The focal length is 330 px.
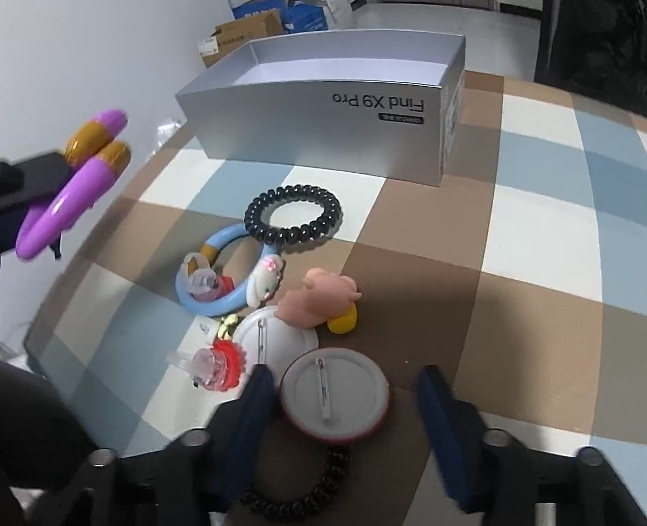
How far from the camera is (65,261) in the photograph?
79.1 centimetres

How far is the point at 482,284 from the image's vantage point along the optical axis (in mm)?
136

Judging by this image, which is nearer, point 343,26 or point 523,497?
point 523,497

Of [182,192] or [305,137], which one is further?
[182,192]

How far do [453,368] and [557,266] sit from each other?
0.07m

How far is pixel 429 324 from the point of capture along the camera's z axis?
0.13m

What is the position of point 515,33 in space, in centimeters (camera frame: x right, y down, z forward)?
(101.6, -130.4, 129.2)

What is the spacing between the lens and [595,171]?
157 mm

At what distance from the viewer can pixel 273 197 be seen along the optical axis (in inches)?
7.41

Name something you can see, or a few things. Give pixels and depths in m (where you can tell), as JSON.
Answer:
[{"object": "open silver phone box", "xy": [328, 121], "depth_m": 0.172}, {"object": "black coil hair tie", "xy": [293, 216]}, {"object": "black bead bracelet", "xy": [301, 495]}, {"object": "round red-rimmed pin badge", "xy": [333, 397], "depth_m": 0.113}, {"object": "checked tablecloth", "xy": [555, 246], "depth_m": 0.137}, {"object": "red clear ring", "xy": [217, 365]}]

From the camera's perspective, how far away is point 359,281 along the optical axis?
153mm

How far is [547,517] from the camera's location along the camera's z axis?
7.3 cm

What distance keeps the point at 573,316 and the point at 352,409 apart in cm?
10.4

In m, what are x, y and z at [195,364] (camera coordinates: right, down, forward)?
(-0.054, 0.041, 0.128)

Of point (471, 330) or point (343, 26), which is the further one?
point (343, 26)

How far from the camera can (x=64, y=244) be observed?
778 millimetres

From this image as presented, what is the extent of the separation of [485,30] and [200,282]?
1.97 metres

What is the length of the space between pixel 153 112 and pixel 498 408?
118.7cm
